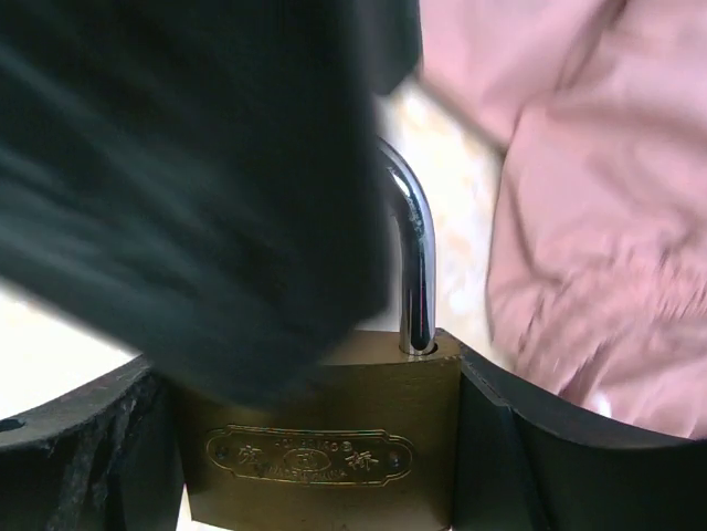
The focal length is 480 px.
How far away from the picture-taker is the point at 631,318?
0.837 feet

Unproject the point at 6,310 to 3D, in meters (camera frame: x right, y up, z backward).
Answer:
(-0.162, -0.021, -0.214)

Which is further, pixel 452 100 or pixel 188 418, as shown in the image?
pixel 452 100

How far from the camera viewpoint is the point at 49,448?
0.062m

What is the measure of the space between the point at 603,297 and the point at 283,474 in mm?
214

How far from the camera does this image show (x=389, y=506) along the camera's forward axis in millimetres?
109

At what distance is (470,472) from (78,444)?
3.15 inches

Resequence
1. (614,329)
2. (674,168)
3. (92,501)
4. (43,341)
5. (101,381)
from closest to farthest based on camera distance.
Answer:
(92,501) < (101,381) < (43,341) < (614,329) < (674,168)

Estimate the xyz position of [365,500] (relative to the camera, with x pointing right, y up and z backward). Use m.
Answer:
(0.003, -0.054, -0.108)

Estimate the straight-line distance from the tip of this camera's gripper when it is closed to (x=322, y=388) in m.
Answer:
0.043

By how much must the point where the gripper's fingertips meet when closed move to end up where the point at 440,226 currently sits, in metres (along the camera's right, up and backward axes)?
(0.062, 0.045, -0.142)

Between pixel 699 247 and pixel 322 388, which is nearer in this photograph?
pixel 322 388

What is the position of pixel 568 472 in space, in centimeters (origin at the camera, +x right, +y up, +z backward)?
(3.0, -2.9, -6.7)

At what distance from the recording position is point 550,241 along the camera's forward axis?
0.275m

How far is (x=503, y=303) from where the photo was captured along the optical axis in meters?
0.279

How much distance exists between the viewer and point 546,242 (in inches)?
10.83

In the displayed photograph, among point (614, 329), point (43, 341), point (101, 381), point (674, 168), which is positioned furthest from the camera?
point (674, 168)

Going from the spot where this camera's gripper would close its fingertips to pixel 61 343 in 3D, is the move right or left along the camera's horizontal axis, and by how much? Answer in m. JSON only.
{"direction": "left", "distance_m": 0.128}

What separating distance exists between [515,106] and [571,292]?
11.8cm

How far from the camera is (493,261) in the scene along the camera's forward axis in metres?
0.293

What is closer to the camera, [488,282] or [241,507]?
[241,507]

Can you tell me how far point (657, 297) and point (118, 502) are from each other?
0.297 metres

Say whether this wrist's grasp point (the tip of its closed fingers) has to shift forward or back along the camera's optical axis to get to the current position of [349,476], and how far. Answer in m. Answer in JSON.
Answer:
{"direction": "back", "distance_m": 0.041}

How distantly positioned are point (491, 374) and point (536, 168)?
210mm

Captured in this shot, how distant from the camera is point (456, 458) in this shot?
0.388 feet

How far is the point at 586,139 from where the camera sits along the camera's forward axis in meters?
0.294
